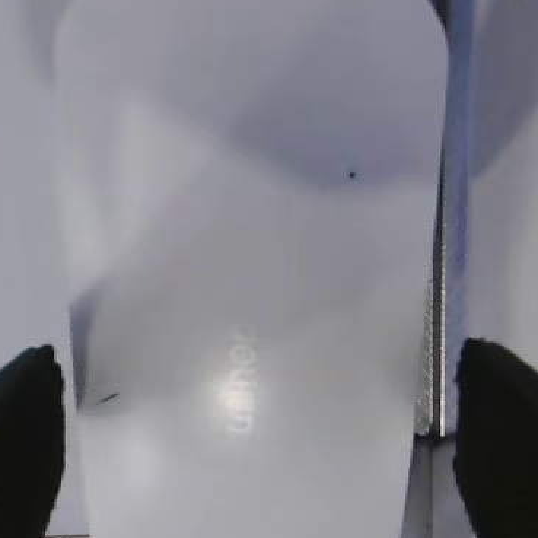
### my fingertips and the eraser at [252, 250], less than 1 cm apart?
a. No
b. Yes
a

